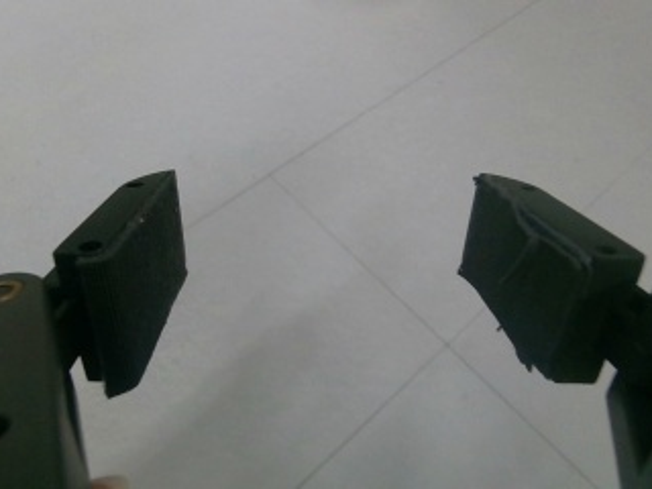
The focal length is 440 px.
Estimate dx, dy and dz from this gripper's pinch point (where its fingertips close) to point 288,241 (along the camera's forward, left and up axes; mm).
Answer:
(54, 11, -3)

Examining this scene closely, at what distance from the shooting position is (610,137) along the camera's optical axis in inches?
7.56

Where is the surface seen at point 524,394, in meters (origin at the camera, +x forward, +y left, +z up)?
(0.139, -0.060, -0.046)

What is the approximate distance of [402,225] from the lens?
0.167 meters

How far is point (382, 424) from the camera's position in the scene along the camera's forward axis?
132 millimetres

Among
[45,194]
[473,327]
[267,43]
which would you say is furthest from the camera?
[267,43]

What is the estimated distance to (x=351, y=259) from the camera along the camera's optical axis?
0.522ft

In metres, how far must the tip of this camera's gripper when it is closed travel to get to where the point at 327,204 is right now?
0.064

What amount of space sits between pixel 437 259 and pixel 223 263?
0.076 meters

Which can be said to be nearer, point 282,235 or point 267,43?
point 282,235

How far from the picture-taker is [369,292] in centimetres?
15.3

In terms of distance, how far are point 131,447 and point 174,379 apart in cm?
2.2

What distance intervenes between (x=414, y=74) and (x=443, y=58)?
0.75 inches

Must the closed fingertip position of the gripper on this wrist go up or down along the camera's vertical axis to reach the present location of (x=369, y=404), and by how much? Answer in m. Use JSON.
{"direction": "down", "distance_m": 0.053}

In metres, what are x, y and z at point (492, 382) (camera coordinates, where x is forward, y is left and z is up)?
(0.140, -0.051, -0.043)

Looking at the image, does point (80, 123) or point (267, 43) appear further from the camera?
point (267, 43)

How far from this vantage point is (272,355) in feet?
0.461

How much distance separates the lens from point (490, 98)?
20.2cm

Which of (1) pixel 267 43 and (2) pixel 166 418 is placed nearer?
(2) pixel 166 418

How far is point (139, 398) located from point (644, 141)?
21.8cm

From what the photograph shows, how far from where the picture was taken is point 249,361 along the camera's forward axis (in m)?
0.139

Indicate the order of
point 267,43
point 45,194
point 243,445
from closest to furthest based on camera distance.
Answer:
point 243,445 → point 45,194 → point 267,43

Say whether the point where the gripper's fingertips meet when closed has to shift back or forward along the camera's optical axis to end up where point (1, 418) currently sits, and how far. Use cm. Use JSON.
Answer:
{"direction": "back", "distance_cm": 5.8}

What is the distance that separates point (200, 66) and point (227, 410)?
0.528 feet

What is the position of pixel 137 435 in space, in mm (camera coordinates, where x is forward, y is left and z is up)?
(127, 56, -56)

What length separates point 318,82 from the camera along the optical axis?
0.205 m

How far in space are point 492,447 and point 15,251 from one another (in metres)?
0.174
